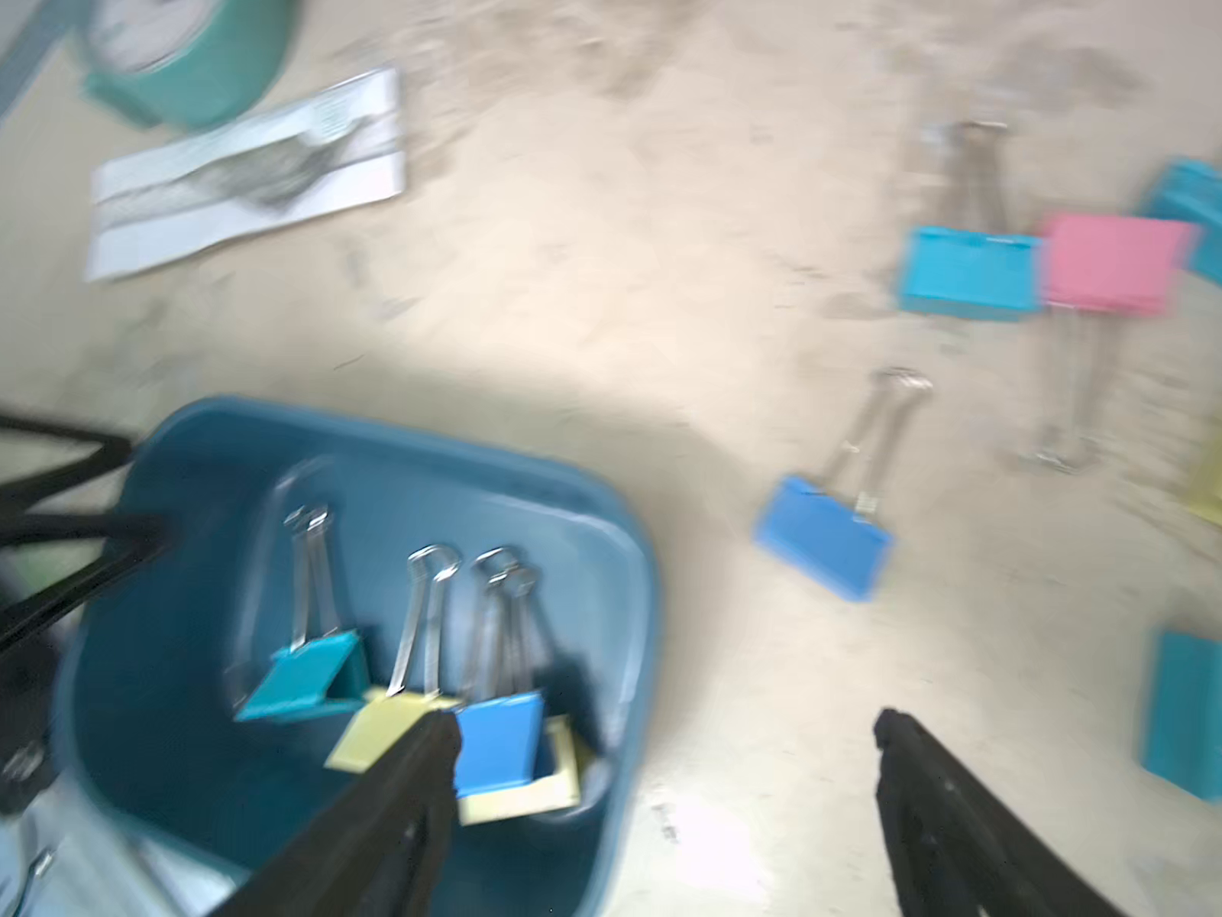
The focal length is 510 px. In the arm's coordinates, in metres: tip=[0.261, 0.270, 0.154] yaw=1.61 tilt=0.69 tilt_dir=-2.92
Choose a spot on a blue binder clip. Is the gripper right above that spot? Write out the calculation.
Blue binder clip: pixel (968, 275)
Where the gripper would land: (717, 643)
Offset right in the picture ~ 0.111 m
Offset up in the picture ~ 0.146 m
Picture right, in the arm's axes = (cos(yaw), sin(yaw)) = (cos(1.61), sin(1.61)) = (-0.039, 0.999)
Picture up, in the arm's axes = (-sin(yaw), cos(yaw)) = (-0.999, -0.039)
Move = offset right * picture right + offset up * picture up = 0.111 * (-0.039, 0.999) + 0.146 * (-0.999, -0.039) = (-0.150, 0.105) m
Goal = tip + move = (0.261, 0.270) + (-0.150, 0.105) = (0.111, 0.375) m
Distance to move = sqrt((-0.150)**2 + 0.105**2) = 0.183 m
Lined up (within 0.02 m)? 0.183 >= 0.02, so no
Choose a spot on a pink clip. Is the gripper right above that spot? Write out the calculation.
Pink clip: pixel (1111, 259)
Where the gripper would land: (717, 643)
Offset right in the picture ~ 0.168 m
Offset up in the picture ~ 0.150 m
Picture right, in the arm's axes = (cos(yaw), sin(yaw)) = (cos(1.61), sin(1.61)) = (-0.039, 0.999)
Picture up, in the arm's axes = (-sin(yaw), cos(yaw)) = (-0.999, -0.039)
Move = offset right * picture right + offset up * picture up = 0.168 * (-0.039, 0.999) + 0.150 * (-0.999, -0.039) = (-0.156, 0.162) m
Goal = tip + move = (0.261, 0.270) + (-0.156, 0.162) = (0.105, 0.432) m
Distance to move = sqrt((-0.156)**2 + 0.162**2) = 0.225 m
Lined up (within 0.02 m)? 0.225 >= 0.02, so no
